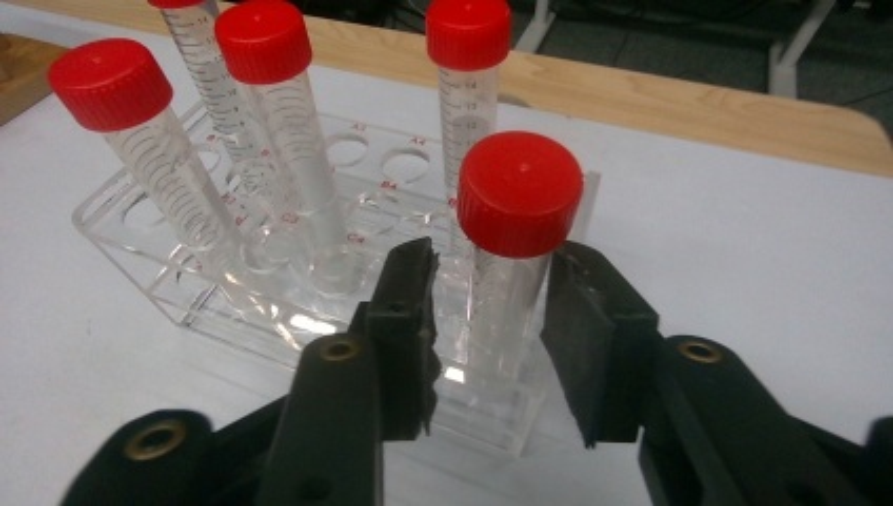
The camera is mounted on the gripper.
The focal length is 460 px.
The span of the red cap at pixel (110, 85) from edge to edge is 0.020 m.
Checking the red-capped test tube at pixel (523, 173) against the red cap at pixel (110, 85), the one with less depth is the red-capped test tube.
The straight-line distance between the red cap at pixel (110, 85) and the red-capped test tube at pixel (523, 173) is 0.090 m.
